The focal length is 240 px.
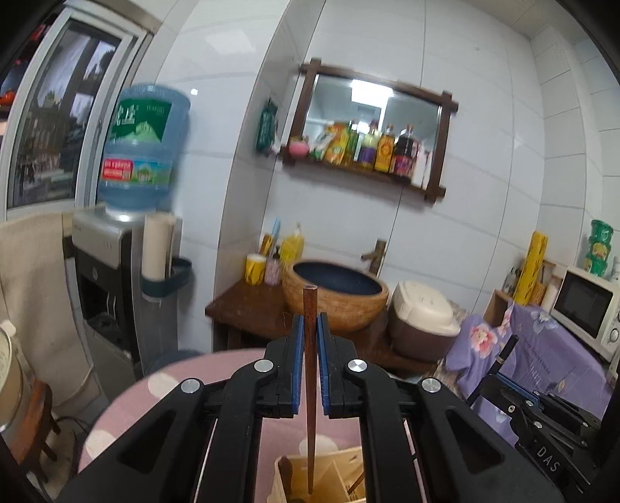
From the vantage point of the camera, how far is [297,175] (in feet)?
3.46

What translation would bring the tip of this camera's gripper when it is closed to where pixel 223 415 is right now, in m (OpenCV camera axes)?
(-0.023, 0.007, -0.080)

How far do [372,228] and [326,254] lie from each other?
24.7cm

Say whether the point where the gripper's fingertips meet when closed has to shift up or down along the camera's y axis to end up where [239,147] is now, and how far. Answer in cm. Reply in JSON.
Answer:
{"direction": "up", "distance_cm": 39.6}

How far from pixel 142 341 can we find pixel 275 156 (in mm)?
957

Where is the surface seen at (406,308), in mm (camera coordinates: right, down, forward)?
(286, 146, 657)

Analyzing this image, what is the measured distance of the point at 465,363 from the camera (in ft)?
1.97

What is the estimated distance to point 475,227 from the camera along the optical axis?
0.98 meters

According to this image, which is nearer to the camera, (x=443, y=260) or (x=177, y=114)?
(x=177, y=114)

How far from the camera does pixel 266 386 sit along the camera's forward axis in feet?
0.23

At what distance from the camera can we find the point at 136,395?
1.022 feet

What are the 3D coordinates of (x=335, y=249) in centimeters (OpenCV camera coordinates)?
(11.9, -4.5, 110.5)

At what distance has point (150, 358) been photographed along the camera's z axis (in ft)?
2.22

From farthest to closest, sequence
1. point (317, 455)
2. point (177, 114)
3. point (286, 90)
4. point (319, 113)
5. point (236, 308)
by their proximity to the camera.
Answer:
point (319, 113), point (286, 90), point (236, 308), point (177, 114), point (317, 455)

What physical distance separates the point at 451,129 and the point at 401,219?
54.5 cm

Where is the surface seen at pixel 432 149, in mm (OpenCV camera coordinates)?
(576, -521, 928)

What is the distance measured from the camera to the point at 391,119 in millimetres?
928

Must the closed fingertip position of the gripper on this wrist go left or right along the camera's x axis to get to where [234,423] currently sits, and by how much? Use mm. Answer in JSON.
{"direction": "left", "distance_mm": 19}

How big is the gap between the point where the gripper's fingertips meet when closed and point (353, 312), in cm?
60.1

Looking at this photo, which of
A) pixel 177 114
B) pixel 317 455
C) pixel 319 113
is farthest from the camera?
pixel 319 113

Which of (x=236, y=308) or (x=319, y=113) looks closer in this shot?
(x=236, y=308)

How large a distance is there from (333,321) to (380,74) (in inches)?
45.47

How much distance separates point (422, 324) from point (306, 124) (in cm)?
97.7

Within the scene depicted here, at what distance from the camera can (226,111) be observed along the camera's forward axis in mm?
636

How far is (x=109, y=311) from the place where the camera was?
56.1 centimetres

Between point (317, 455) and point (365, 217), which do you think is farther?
point (365, 217)

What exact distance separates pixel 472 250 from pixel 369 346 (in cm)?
77.2
